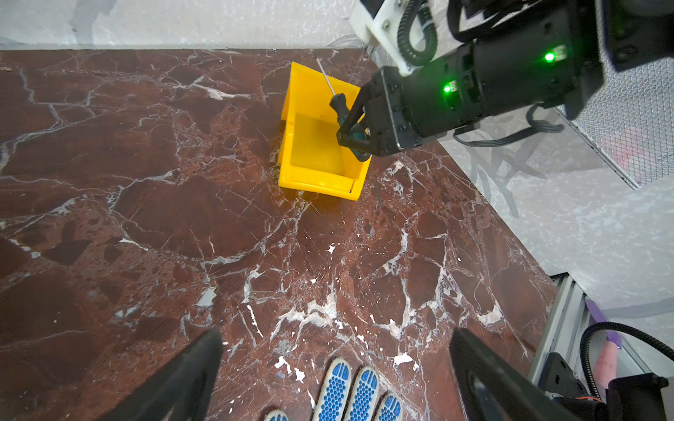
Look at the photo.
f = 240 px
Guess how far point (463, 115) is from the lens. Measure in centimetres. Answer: 18.3
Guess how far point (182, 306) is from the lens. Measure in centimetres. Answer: 23.3
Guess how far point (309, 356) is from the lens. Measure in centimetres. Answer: 25.6
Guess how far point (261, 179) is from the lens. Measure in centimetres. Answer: 33.4
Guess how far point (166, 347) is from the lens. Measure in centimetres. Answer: 21.5
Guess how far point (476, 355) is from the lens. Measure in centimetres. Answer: 7.9
